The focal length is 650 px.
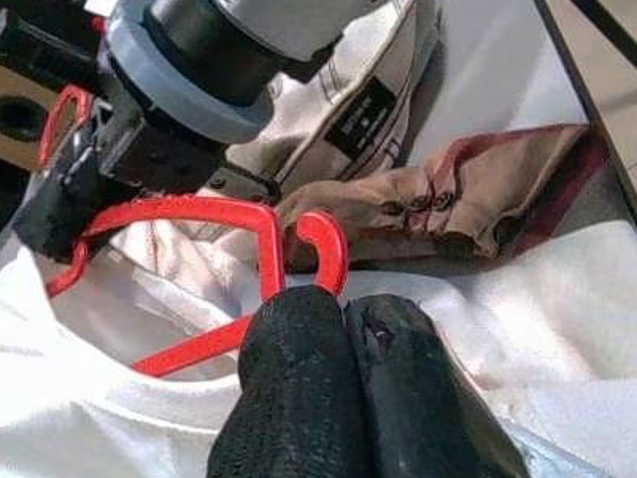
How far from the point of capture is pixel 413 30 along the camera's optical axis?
32.3 cm

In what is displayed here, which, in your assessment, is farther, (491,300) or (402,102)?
(402,102)

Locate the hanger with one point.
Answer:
[205,215]

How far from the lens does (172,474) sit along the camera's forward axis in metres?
0.212

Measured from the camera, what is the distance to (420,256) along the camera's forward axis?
292 millimetres

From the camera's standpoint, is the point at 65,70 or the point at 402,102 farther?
the point at 402,102

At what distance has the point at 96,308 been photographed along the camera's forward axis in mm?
266

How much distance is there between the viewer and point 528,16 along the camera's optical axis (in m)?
0.331

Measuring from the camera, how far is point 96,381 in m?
0.206

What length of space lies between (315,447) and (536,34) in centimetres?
30.4

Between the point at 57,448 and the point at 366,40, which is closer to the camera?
the point at 57,448

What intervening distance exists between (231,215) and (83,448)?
0.332 feet

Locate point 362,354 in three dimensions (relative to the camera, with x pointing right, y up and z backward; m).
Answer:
(0.005, -0.014, -0.075)

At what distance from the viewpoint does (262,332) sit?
7.9 centimetres

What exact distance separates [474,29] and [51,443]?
288 millimetres

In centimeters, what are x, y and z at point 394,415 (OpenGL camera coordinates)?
(0.7, -1.7, -6.4)

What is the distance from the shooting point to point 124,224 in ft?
0.787

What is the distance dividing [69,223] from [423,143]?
183 millimetres
